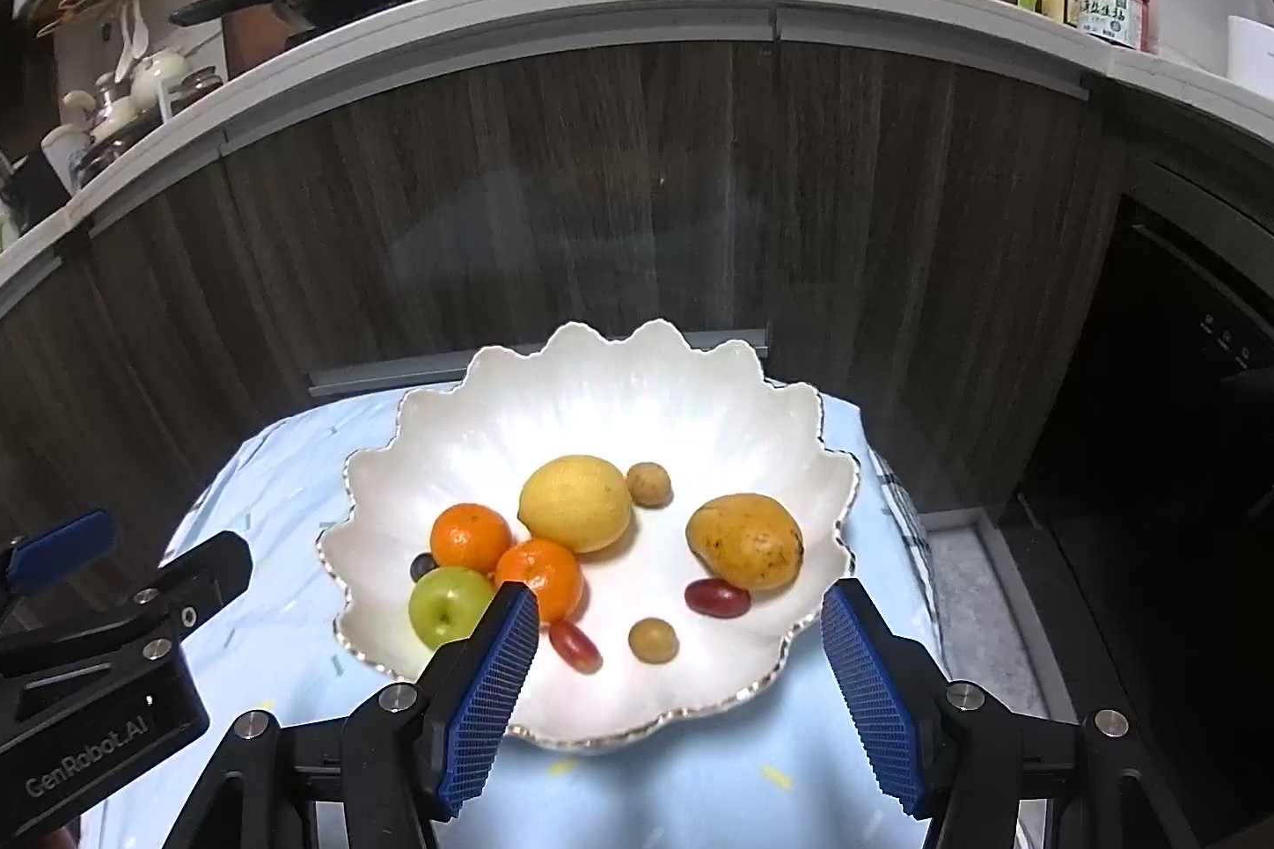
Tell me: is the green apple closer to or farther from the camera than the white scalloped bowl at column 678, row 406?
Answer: closer
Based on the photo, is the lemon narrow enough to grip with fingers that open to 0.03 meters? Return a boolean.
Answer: false
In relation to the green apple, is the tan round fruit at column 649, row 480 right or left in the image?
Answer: right
